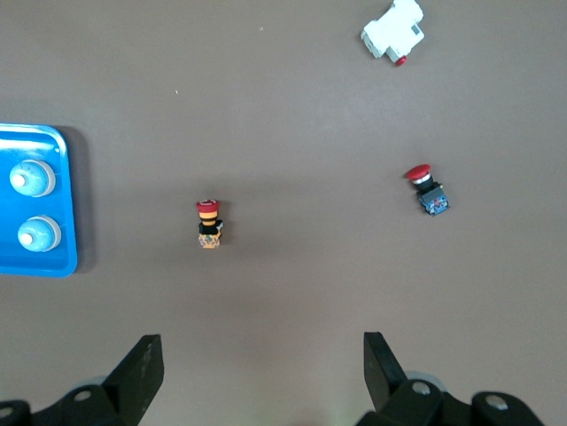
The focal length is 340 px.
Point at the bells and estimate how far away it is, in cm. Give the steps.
Pixel: (33, 177)
Edges: (32, 160), (32, 196)
Span in pixels = 196 - 160 = 36 px
True span ~ 6.1 cm
Distance = focal length * true span / span in pixels = 340 * 6.1 / 36 = 57.6 cm
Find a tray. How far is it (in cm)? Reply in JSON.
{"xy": [53, 267], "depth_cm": 61.0}
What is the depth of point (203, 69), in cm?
54.5
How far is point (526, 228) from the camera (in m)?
0.564
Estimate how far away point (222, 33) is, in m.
0.532
